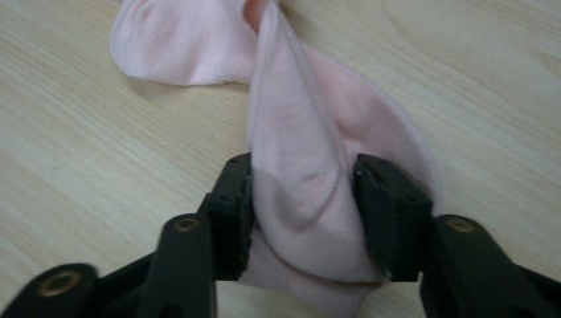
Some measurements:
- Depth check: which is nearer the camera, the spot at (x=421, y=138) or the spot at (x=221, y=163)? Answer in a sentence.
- Of the spot at (x=221, y=163) and the spot at (x=421, y=138), the one nearer the lens is the spot at (x=421, y=138).
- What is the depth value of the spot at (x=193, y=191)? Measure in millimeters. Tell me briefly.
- The spot at (x=193, y=191) is at a depth of 119 mm.
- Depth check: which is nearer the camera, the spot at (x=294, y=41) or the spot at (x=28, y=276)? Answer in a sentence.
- Of the spot at (x=294, y=41) and the spot at (x=28, y=276), the shallower in depth is the spot at (x=294, y=41).
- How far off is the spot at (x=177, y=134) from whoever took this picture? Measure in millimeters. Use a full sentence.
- The distance from the camera to the spot at (x=177, y=134) comes out to 123 mm.
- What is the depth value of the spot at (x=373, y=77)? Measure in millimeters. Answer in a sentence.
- From the lens, the spot at (x=373, y=77) is about 118 mm away.
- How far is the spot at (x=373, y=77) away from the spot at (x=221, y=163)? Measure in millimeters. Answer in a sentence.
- distance from the spot at (x=373, y=77) to the spot at (x=221, y=163) is roughly 72 mm
